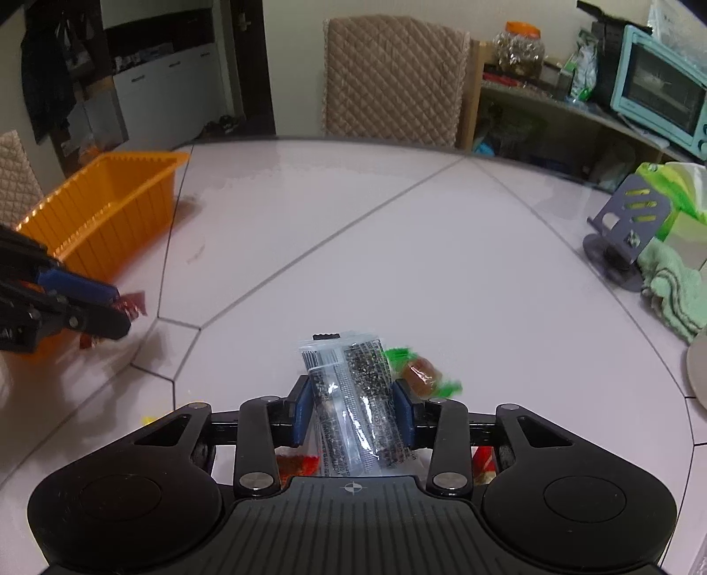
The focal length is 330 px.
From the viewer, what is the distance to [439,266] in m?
0.26

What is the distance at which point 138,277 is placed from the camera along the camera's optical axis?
0.852 ft

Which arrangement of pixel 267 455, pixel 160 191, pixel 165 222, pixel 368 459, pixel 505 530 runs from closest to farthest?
pixel 505 530, pixel 267 455, pixel 368 459, pixel 160 191, pixel 165 222

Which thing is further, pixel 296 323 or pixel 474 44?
pixel 474 44

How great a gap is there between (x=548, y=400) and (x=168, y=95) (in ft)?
9.09

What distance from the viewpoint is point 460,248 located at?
0.28 meters

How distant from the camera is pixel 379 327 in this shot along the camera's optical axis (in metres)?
0.22

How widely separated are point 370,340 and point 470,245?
0.17 meters

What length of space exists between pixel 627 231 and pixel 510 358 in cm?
18.3

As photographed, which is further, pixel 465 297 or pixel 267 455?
pixel 465 297

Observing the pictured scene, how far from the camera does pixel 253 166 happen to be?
0.39 metres

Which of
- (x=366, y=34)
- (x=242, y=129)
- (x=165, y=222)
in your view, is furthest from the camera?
(x=242, y=129)

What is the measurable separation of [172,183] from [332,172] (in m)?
0.18

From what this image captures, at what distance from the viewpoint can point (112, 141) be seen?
1.58m

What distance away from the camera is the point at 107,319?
14.7cm

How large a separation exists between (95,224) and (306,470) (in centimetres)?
24.9

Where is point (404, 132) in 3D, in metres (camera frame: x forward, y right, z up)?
(0.915, 0.157, 0.538)

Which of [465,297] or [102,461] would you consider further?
[465,297]

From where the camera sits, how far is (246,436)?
0.07m

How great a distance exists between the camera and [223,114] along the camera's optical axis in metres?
2.55

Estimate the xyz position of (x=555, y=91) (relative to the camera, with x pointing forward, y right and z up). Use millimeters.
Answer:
(623, 542, 575)

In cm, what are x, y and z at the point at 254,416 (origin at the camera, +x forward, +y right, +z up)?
(8.4, -2.7, -3.0)

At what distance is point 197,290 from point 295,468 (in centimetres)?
17.4
